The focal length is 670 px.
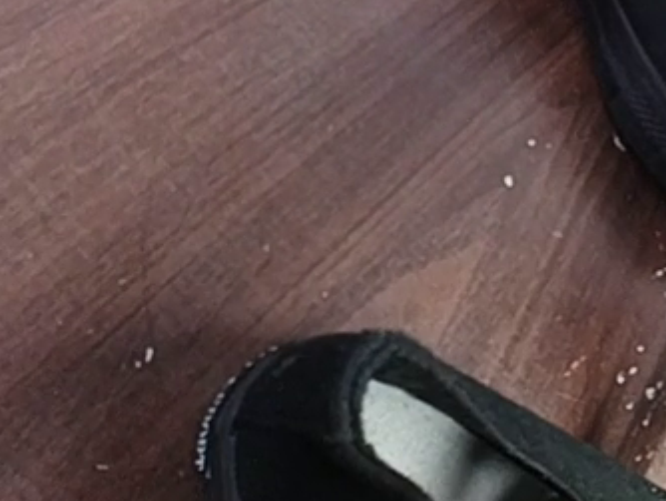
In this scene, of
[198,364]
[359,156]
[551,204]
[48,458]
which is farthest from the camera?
[551,204]

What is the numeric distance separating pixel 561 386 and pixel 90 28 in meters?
0.178

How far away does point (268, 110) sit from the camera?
0.192 m

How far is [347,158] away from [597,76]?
13.0 cm

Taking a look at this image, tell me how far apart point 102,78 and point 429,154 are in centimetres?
10.3

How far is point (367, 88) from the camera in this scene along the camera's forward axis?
0.686ft

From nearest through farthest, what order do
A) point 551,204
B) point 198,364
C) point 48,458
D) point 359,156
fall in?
point 48,458
point 198,364
point 359,156
point 551,204

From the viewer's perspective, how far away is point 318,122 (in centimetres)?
19.7

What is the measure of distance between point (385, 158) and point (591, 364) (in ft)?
0.314

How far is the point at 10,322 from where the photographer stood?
146 millimetres

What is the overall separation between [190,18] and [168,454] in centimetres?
12.2

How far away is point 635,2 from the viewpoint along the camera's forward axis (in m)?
0.235

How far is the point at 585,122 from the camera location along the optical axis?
24.7cm

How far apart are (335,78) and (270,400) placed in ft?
0.352

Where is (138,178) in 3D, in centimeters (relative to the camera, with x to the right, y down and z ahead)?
(-5.1, -1.8, 17.0)

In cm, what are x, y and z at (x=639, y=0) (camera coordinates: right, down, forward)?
(12.0, -9.9, 23.4)

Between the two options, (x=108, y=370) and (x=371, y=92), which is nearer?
(x=108, y=370)

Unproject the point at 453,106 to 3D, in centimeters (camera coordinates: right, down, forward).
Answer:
(4.0, -4.9, 22.1)

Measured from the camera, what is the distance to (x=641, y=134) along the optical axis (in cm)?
24.3

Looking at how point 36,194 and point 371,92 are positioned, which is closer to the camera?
point 36,194

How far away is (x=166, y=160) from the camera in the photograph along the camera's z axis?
0.174 meters

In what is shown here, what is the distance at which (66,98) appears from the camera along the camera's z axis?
168 millimetres

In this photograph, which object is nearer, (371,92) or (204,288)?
(204,288)
